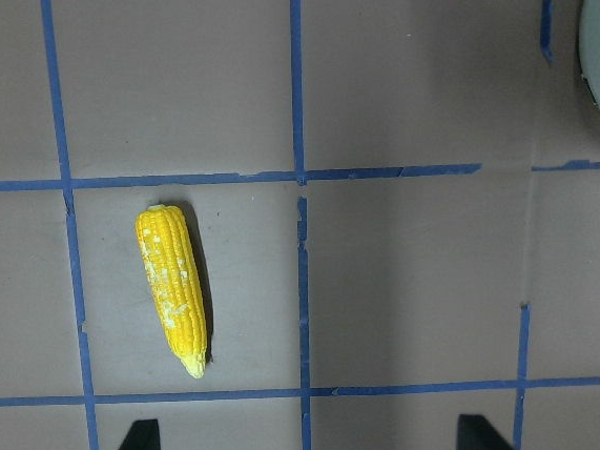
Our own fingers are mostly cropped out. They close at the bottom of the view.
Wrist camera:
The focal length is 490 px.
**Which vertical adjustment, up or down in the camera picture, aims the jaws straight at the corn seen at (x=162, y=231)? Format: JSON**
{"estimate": "up"}

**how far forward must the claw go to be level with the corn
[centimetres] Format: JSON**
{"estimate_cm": 30.5}

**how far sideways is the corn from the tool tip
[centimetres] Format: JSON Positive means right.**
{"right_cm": -11.3}

